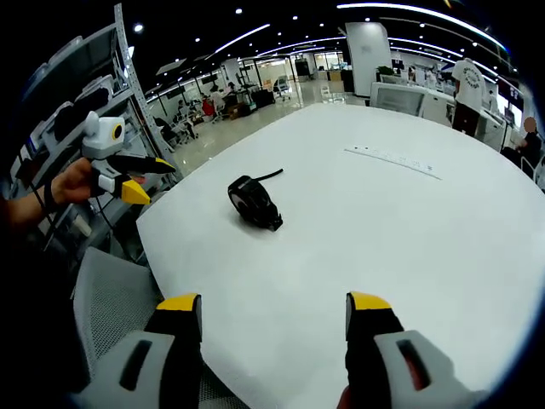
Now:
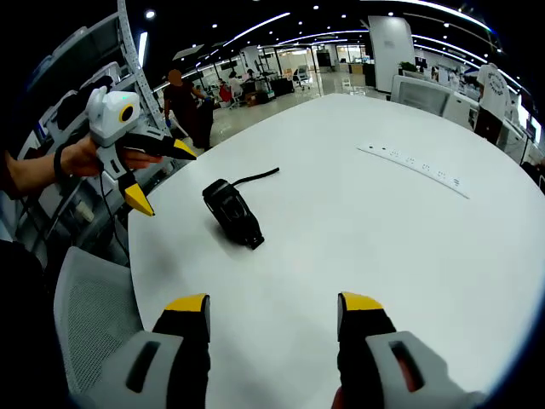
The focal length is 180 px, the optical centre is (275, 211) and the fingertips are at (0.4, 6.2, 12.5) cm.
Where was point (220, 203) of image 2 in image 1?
[248, 193]
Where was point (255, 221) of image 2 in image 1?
[275, 208]
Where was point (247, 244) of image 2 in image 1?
[269, 227]
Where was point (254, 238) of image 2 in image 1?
[275, 221]
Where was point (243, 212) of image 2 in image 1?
[266, 200]
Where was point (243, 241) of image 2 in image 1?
[266, 224]
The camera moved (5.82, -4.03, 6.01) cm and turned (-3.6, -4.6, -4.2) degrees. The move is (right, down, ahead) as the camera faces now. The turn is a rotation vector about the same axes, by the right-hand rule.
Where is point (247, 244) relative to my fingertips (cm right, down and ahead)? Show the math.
In image 1: (269, 227)
Lens distortion: small
Corrected for the turn = (269, 227) rotated by (3.6, 4.6, 4.2) degrees = (283, 216)
Shift in x = 283 - 247 = 36 px
Pixels from centre = 283 - 275 = 8 px
Depth = (focal length * move right - pixels from centre * move ahead) / shift = (180 * 5.82 - 8 * 6.01) / 36 = (1047.6 - 48.08) / 36 = 999.52 / 36 = 27.8 cm
Right of the camera ≈ -4.4 cm
Down from the camera ≈ 5.3 cm
From the fingertips = (right, down, depth) - fingertips = (-4.4, 5.3, 27.8) - (0.4, 6.2, 12.5) = (-4.8, -0.9, 15.3) cm
Is that point where the fingertips would close? no
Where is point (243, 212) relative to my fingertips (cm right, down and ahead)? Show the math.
In image 1: (266, 200)
Lens distortion: small
Corrected for the turn = (266, 200) rotated by (3.6, 4.6, 4.2) degrees = (282, 188)
Shift in x = 282 - 243 = 39 px
Pixels from centre = 282 - 275 = 7 px
Depth = (focal length * move right - pixels from centre * move ahead) / shift = (180 * 5.82 - 7 * 6.01) / 39 = (1047.6 - 42.07) / 39 = 1005.53 / 39 = 25.8 cm
Right of the camera = (x - centre x) * depth / focal length = (243 - 275) * 25.8 / 180 = -4.6 cm
Down from the camera = (y - centre y) * depth / focal length = (212 - 211) * 25.8 / 180 = 0.1 cm
From the fingertips = (right, down, depth) - fingertips = (-4.6, 0.1, 25.8) - (0.4, 6.2, 12.5) = (-5.0, -6.1, 13.3) cm
Is that point where the fingertips would close? no
